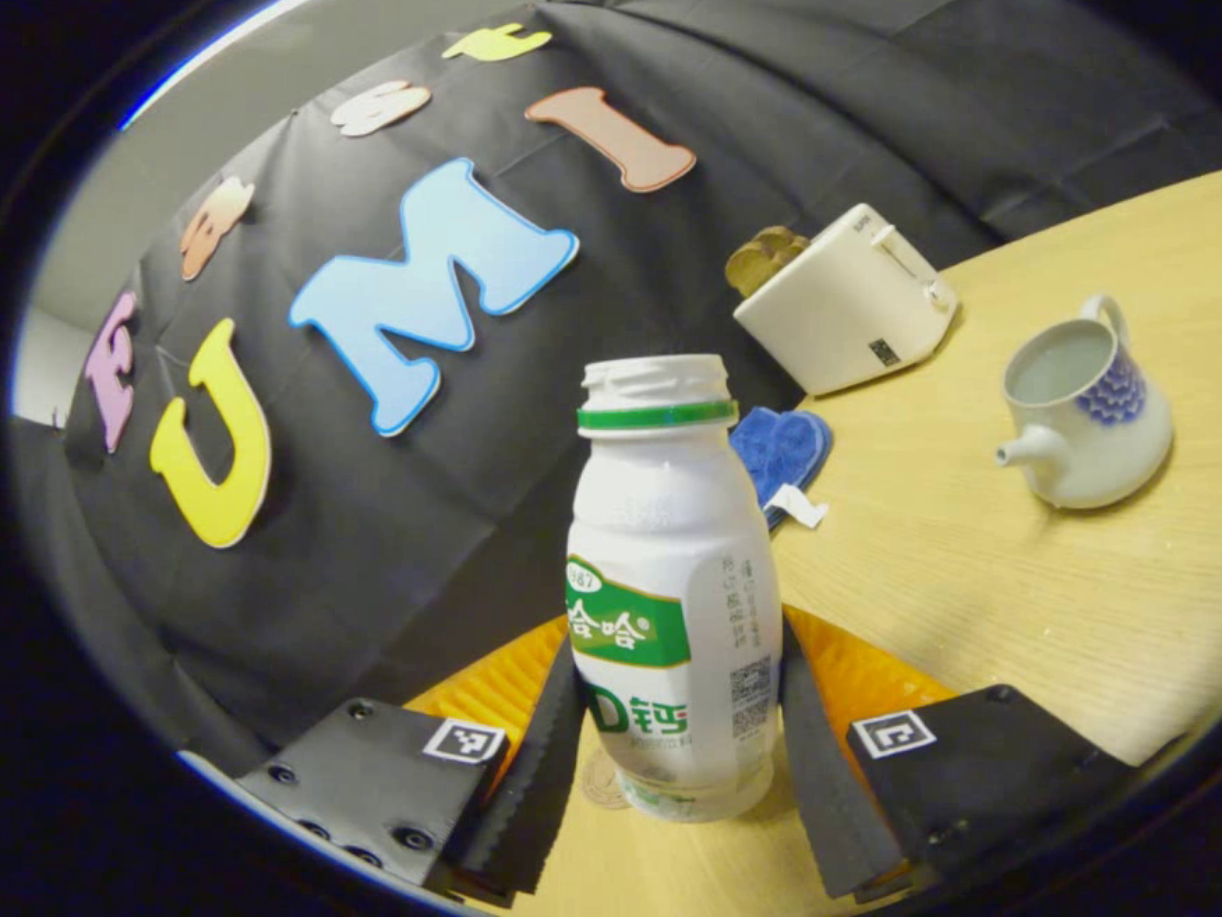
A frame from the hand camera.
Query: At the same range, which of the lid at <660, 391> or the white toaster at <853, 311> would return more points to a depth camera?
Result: the white toaster
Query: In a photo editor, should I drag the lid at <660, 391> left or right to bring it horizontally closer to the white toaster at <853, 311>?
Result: right
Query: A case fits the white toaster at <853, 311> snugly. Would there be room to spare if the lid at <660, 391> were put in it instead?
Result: yes
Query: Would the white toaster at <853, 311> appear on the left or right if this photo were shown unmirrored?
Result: right
